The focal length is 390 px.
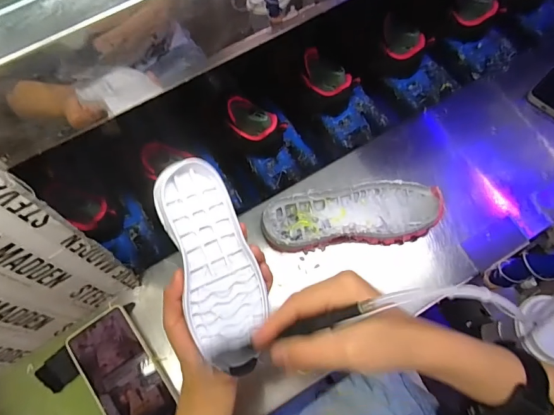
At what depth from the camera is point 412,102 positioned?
66.7 centimetres

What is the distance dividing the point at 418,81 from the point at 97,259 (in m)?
0.58

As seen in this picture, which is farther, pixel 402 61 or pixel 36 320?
pixel 402 61

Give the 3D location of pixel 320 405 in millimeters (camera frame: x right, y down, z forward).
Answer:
(67, 300, 587)

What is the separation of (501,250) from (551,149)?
192 mm

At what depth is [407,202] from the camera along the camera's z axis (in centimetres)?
55.1

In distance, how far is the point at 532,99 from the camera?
23.87 inches

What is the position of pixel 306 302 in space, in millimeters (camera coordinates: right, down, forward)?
(23, 73, 297)

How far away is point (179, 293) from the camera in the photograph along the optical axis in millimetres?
365

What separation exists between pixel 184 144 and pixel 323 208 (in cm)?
30.5

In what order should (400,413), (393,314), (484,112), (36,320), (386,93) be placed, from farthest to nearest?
(386,93)
(484,112)
(400,413)
(36,320)
(393,314)

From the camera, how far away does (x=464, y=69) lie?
0.68m

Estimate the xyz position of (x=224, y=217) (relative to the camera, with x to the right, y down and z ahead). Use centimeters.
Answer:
(-5.2, 1.0, 38.5)

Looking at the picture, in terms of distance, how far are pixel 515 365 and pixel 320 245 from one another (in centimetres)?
27.2

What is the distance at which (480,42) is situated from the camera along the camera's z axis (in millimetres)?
700

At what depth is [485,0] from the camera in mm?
631

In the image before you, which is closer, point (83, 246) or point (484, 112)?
point (83, 246)

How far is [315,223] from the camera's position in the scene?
53.7 cm

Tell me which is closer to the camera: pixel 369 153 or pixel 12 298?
pixel 12 298

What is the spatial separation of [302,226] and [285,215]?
29mm

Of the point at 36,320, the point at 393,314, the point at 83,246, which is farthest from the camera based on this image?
the point at 36,320

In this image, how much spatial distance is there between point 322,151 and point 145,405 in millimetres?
596

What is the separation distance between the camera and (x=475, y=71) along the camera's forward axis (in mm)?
675
